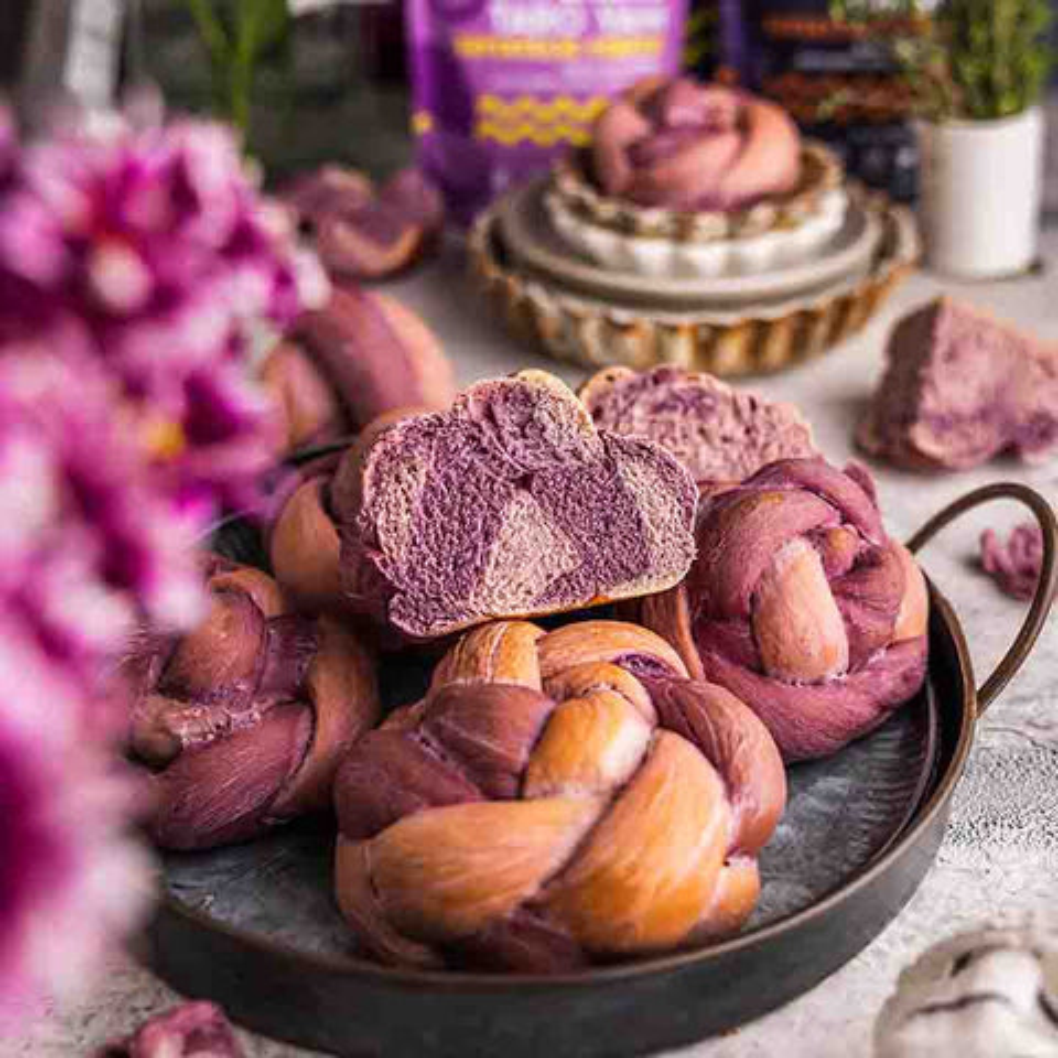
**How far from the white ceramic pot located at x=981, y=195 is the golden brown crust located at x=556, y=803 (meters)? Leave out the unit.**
0.553

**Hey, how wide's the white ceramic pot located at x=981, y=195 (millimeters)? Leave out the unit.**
67

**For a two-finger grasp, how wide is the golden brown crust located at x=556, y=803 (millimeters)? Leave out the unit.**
107

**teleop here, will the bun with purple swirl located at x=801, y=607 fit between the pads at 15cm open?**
yes

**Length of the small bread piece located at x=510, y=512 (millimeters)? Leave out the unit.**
94

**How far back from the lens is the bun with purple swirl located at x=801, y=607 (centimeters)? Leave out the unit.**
67.6

